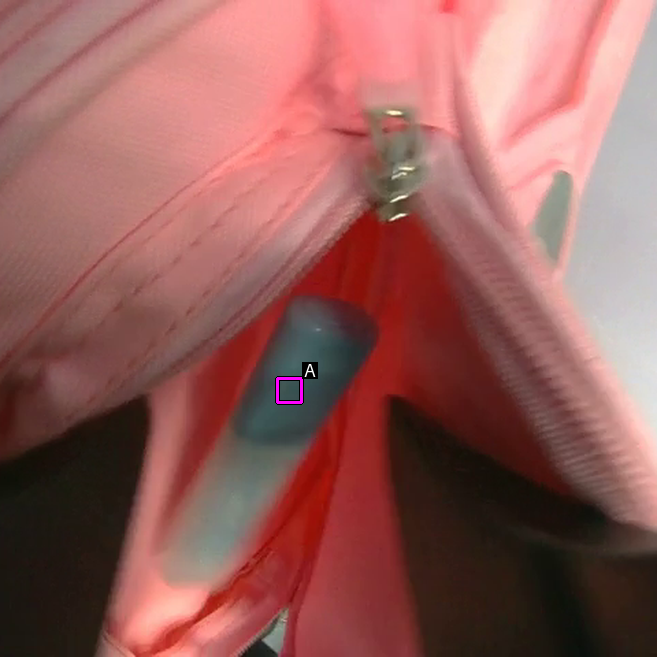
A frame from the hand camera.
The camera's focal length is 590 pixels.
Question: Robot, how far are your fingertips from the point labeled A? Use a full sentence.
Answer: The Euclidean distance from the gripper fingertips to the point labeled A is 0.026 m.

